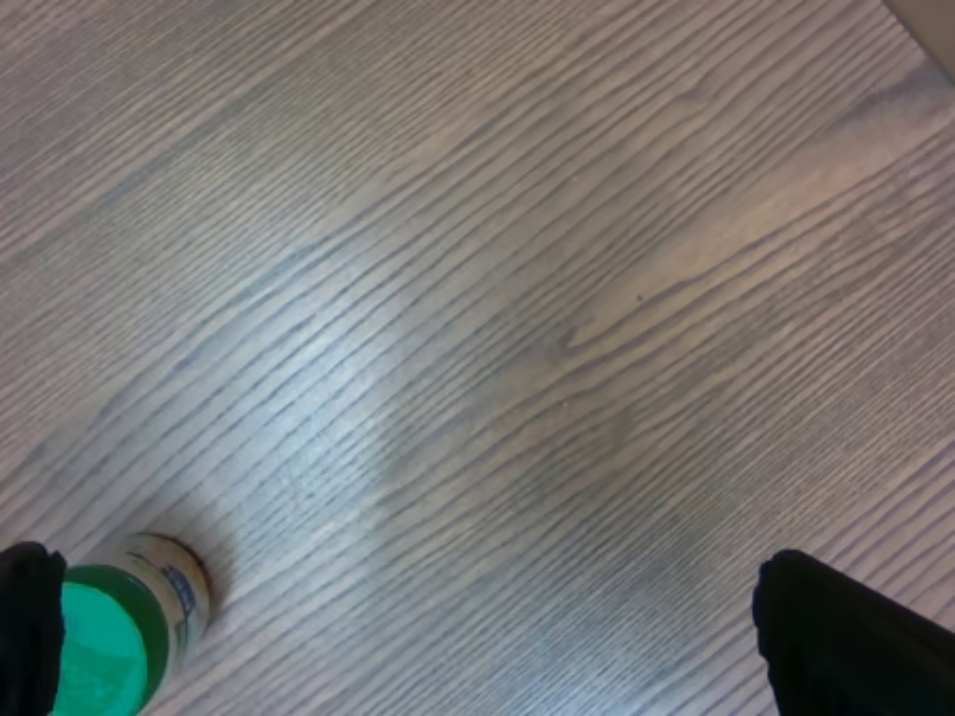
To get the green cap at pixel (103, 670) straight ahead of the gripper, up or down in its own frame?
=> down
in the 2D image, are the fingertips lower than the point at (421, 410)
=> yes
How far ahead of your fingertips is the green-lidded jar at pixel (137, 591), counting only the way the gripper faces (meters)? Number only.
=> 0.135
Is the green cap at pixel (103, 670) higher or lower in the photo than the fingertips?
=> lower
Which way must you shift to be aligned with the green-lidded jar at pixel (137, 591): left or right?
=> left
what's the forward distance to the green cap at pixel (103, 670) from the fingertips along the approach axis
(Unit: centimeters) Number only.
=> 11.2
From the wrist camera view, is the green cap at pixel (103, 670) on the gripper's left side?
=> yes
